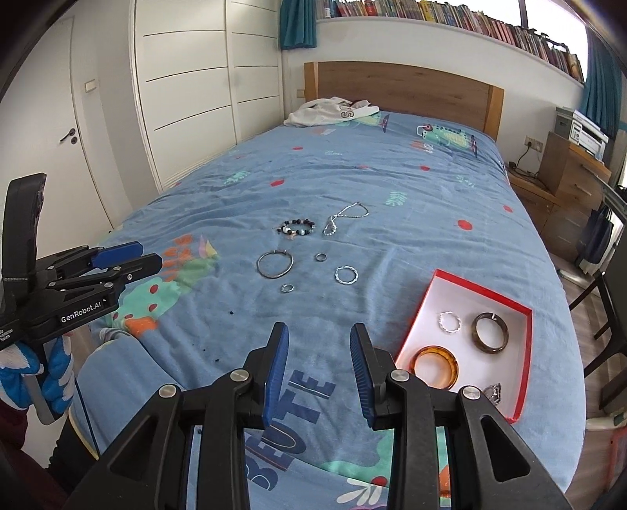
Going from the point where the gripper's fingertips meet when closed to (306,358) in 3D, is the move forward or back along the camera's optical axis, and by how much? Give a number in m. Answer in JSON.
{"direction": "forward", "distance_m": 0.184}

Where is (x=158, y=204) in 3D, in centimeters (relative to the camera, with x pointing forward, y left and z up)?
(71.4, 58.1, 22.6)

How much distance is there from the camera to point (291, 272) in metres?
0.433

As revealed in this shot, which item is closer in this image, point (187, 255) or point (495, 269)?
point (495, 269)

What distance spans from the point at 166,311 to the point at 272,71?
209.5 centimetres

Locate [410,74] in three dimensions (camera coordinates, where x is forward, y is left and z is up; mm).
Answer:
(1229, -656, 1385)

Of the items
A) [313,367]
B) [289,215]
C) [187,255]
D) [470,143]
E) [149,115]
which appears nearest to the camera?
[313,367]

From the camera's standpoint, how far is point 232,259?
0.465 m

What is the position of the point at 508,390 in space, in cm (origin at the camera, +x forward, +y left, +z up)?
(23.7, -27.8, -18.0)

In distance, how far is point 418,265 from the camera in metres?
0.432

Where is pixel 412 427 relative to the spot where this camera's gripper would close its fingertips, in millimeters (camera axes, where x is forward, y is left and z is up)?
(-76, -25, -8)

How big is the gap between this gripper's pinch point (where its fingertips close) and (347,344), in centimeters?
21.2

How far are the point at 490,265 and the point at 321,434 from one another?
0.454 metres

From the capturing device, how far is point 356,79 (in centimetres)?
141.9

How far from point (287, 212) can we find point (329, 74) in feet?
5.483

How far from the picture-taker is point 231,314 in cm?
37.6

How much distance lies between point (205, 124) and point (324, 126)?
752 millimetres

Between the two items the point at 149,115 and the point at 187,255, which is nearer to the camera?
the point at 187,255

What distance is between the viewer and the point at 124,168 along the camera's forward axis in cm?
109.8

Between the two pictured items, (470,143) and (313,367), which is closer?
(313,367)

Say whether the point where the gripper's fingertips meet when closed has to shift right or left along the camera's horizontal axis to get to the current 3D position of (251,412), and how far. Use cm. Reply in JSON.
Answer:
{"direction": "left", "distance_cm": 2.3}

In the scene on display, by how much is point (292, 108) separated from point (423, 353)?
2.249 meters

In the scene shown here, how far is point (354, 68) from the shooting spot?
1.363 metres

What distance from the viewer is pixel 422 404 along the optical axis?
0.062m

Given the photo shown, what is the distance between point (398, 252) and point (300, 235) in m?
0.204

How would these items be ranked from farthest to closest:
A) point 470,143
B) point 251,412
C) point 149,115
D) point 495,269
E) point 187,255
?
1. point 470,143
2. point 149,115
3. point 187,255
4. point 495,269
5. point 251,412

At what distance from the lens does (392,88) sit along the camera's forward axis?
135.6 centimetres
